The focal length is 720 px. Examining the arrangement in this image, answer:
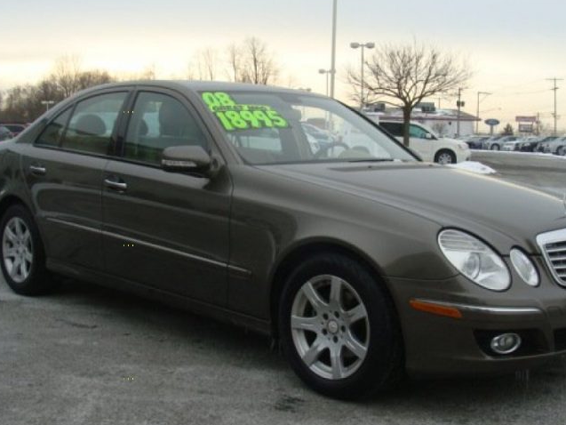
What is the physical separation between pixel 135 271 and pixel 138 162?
2.23 feet

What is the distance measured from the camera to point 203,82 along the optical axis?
4.70 metres

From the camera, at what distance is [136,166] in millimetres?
4485

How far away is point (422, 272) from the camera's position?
3172 millimetres

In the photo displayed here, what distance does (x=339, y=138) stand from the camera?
4.64 m

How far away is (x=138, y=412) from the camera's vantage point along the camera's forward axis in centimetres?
333

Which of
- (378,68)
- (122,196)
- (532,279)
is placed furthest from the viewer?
(378,68)

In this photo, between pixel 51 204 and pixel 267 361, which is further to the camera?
pixel 51 204

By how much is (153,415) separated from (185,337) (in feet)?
3.97

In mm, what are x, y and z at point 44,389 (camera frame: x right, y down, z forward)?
(-1175, 875, 3584)

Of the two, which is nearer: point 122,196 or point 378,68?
point 122,196

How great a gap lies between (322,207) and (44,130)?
9.26 ft

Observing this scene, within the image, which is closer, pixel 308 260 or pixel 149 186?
pixel 308 260

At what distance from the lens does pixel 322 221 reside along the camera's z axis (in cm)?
348

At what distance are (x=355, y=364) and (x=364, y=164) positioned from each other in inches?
55.8

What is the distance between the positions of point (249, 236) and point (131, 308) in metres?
1.74

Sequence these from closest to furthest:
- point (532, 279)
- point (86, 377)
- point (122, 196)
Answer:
point (532, 279)
point (86, 377)
point (122, 196)

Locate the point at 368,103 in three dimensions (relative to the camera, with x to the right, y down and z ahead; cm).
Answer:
(472, -602, 3942)

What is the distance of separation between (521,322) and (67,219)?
3121mm

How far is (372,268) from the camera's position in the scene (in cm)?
330

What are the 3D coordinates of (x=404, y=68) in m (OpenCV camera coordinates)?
(6.08, -7.17, 35.52)

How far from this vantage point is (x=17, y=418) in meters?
3.24

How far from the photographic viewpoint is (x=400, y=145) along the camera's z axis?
5051 millimetres
